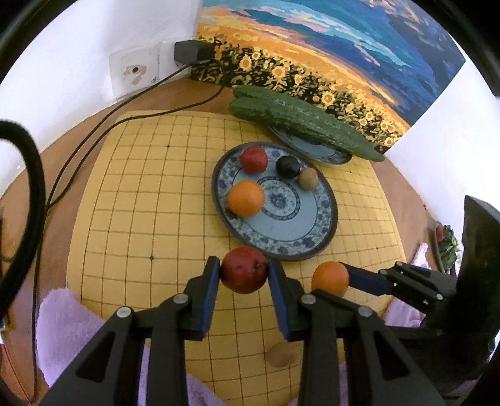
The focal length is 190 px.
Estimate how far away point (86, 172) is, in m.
0.169
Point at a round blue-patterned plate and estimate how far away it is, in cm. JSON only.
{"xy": [294, 226], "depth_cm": 19.8}
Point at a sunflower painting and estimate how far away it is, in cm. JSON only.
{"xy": [336, 65], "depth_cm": 23.4}
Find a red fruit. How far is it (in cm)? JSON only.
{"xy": [243, 268], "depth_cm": 10.9}
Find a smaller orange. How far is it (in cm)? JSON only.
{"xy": [330, 276], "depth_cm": 12.4}
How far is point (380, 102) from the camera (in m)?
0.265
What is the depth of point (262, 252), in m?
0.163
